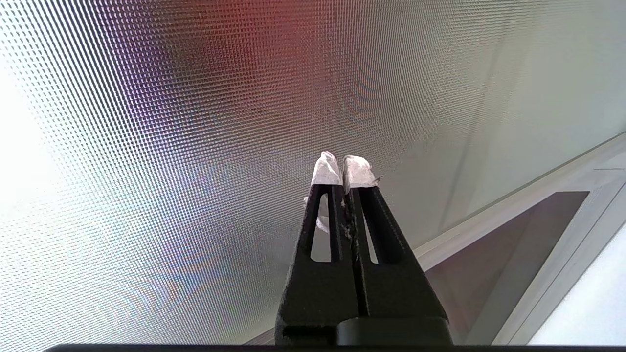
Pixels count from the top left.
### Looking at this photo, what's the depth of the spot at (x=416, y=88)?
about 16 cm

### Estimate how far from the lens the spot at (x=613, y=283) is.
about 45 cm

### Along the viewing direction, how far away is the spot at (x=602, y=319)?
about 47 cm

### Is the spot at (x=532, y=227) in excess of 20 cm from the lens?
yep

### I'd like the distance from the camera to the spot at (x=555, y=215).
about 43 cm

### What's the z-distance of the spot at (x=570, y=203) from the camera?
about 42 cm

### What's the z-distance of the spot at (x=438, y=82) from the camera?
about 17 cm

